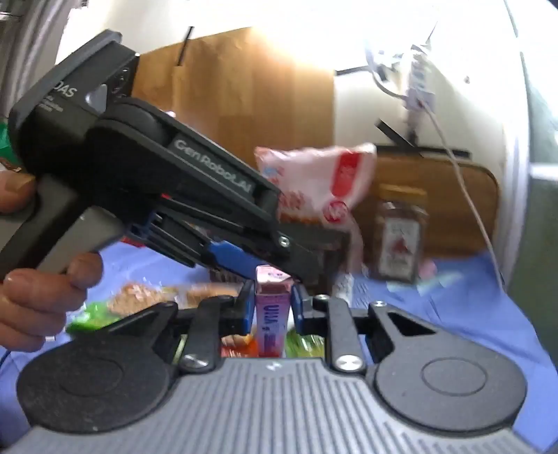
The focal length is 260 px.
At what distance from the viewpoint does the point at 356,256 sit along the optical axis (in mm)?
454

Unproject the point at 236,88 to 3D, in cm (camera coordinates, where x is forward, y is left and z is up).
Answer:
(54.7, 8.8, 32.2)

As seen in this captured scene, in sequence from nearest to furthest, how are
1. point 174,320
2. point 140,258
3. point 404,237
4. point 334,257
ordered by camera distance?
point 174,320
point 334,257
point 404,237
point 140,258

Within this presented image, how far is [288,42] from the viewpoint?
49.1 cm

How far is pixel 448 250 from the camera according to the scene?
0.458 m

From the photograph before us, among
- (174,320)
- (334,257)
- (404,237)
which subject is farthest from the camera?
(404,237)

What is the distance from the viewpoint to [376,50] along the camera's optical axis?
45.0 centimetres

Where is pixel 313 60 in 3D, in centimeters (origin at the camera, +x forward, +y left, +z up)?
(48.9, -8.7, 36.7)

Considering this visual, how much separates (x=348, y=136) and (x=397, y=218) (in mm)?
213

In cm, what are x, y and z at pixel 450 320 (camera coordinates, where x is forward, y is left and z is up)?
(26.8, -23.3, -12.4)

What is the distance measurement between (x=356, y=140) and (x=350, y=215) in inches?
6.81

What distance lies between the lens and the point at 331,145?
1.716 feet

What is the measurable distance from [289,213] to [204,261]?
317 mm

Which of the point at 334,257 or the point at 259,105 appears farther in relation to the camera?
the point at 259,105

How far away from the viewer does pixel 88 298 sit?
1.047 feet

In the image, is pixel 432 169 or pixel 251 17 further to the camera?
pixel 251 17

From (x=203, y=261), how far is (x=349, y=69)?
1.679ft

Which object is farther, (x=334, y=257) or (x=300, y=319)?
(x=334, y=257)

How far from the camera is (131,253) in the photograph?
0.562m

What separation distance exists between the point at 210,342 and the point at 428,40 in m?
0.676

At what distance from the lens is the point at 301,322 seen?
9.5 centimetres

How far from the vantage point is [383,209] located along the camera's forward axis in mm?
427

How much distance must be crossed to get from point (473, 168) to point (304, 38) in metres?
0.474
